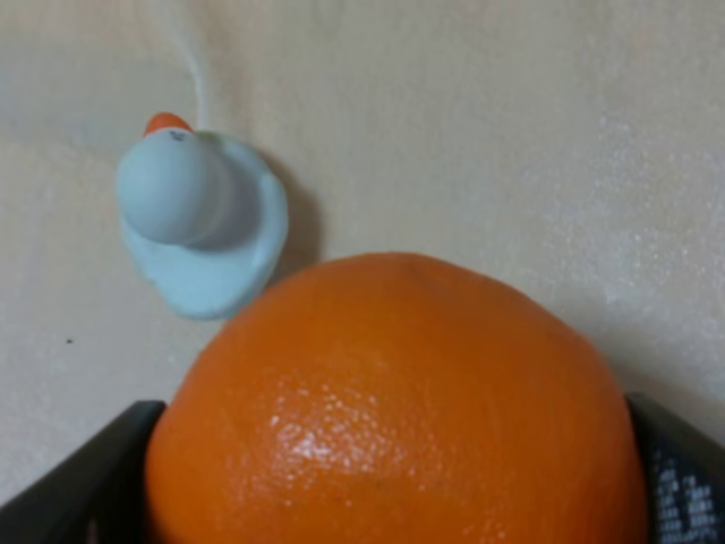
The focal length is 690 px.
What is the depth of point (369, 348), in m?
0.083
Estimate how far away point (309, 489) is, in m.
0.076
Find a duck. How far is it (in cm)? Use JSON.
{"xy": [202, 203], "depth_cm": 16.8}
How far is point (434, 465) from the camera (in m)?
0.076
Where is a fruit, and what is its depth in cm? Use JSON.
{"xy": [393, 399], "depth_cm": 7.9}
